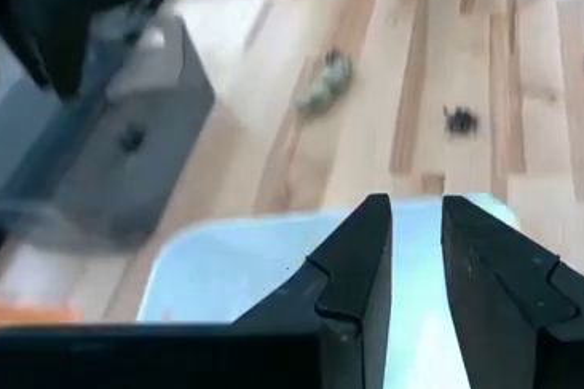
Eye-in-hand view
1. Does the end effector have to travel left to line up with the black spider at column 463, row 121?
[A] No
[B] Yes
[A] No
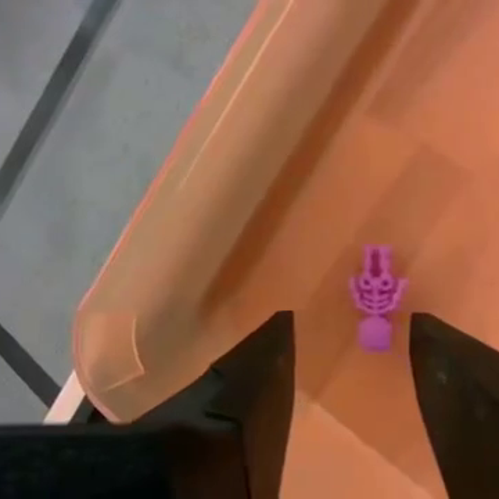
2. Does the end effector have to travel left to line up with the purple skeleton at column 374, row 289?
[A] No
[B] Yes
[A] No
